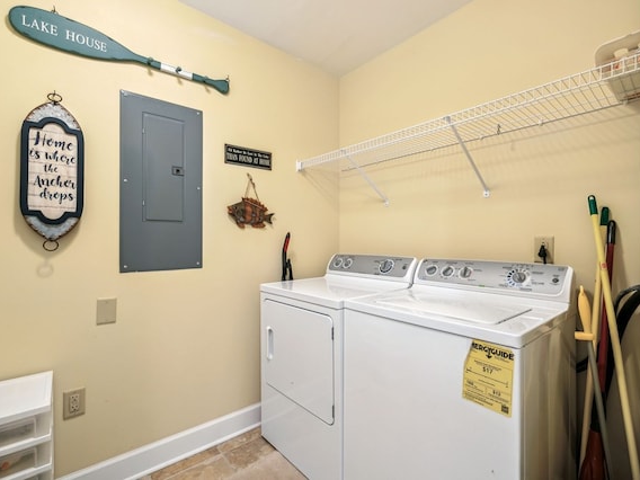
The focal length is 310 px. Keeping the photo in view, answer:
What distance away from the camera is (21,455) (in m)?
1.15

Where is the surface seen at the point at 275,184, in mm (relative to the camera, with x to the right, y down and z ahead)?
(-312, -392, 2186)

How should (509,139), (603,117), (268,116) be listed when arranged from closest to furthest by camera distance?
(603,117)
(509,139)
(268,116)

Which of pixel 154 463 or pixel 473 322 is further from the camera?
pixel 154 463

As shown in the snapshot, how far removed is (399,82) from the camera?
2.14 metres

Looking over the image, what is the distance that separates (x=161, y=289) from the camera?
5.63ft

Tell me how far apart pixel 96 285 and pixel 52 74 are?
0.98 meters

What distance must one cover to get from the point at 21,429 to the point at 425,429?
1.47 m

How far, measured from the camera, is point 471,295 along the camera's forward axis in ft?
4.81

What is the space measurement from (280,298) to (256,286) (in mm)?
369

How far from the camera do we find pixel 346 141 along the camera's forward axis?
2.55m

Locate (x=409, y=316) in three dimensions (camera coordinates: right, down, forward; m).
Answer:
(0.33, 0.28, 1.14)

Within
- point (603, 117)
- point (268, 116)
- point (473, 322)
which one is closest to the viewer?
point (473, 322)

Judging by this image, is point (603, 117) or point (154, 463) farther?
point (154, 463)

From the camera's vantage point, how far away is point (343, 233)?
8.43 feet

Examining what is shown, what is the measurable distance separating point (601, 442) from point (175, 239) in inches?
82.3

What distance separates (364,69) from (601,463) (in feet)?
8.44

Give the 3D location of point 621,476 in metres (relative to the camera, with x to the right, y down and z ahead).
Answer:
(1.23, 0.97, 1.26)

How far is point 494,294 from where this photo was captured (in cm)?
141

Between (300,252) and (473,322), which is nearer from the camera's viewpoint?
(473,322)

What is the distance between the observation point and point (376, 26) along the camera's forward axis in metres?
1.95

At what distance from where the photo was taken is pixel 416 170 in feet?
6.72

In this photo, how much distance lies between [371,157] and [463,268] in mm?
1135
